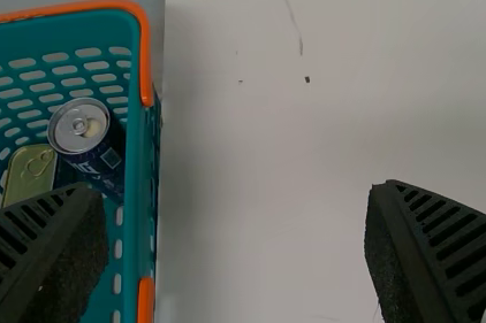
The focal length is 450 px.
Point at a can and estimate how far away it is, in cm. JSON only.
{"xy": [88, 138], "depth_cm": 37.0}
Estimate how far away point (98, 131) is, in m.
0.37
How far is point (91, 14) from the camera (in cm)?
39.1
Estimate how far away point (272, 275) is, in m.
0.32
